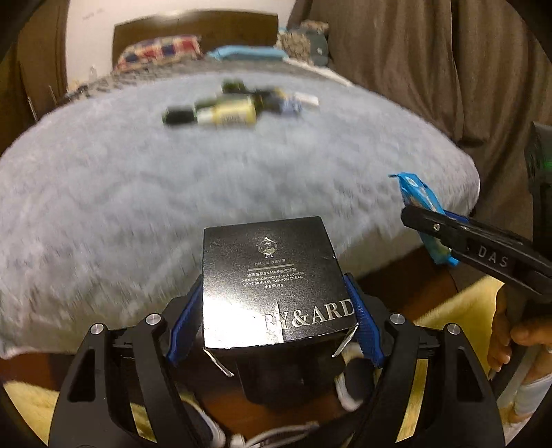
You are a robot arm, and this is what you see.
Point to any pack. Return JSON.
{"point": [419, 203]}
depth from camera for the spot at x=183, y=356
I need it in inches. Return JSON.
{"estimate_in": 2.6}
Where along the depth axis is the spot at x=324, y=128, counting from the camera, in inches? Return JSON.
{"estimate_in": 11.9}
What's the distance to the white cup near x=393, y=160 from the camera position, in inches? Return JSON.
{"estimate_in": null}
